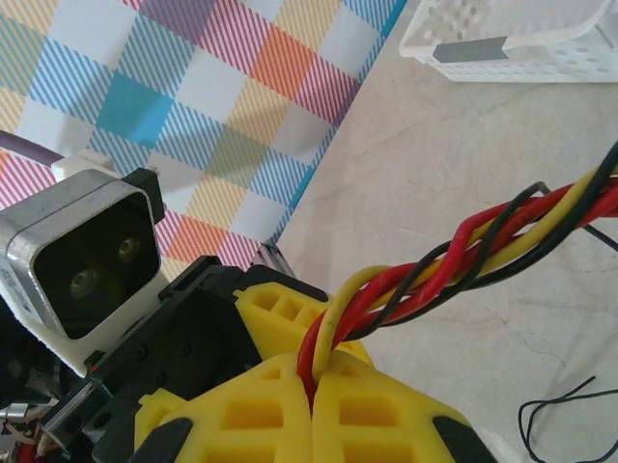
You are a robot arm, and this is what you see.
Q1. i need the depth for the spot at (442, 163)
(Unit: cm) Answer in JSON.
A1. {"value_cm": 41.7}

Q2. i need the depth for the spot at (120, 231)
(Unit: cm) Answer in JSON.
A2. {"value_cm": 12.7}

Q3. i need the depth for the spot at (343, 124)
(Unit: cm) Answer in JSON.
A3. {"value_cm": 63.2}

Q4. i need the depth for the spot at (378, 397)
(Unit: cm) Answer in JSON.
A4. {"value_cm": 7.1}

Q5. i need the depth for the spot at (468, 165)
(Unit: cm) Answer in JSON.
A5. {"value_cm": 38.6}

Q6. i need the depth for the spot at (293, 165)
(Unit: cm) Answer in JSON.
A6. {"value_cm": 70.5}

